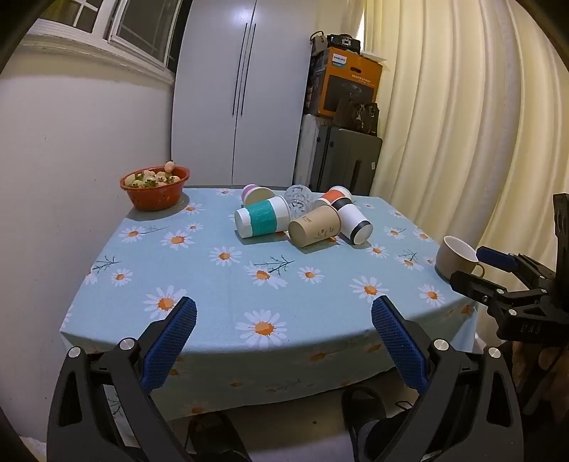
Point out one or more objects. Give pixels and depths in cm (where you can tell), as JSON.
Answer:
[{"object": "pink cup", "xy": [257, 194], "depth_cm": 45.3}, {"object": "clear glass", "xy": [298, 199]}, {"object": "beige mug", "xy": [457, 259], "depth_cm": 33.5}, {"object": "brown paper cup", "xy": [315, 226], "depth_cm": 39.4}, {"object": "blue daisy cloth", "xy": [249, 284], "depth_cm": 31.1}, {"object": "white cabinet", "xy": [242, 89], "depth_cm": 132.7}]

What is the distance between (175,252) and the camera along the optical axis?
0.343 metres

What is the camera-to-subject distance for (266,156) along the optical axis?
1663 mm

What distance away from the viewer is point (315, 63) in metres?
1.277

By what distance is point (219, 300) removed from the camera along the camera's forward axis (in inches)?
10.86

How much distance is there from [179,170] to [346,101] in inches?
46.06

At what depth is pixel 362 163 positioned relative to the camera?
1.309 m

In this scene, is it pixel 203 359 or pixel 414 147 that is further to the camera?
pixel 414 147

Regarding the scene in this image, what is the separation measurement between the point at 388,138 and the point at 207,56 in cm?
140.5

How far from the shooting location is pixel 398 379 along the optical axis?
555 millimetres

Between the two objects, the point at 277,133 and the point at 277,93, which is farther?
the point at 277,133

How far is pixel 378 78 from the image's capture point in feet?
3.886

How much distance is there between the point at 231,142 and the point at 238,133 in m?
0.090

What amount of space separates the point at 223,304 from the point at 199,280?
0.059m

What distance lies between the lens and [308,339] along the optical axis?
0.242 metres

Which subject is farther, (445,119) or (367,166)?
(367,166)

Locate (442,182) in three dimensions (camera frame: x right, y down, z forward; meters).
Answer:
(0.801, -0.278, 0.888)

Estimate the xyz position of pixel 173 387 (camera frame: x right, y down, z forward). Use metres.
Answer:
(-0.163, 0.218, 0.232)
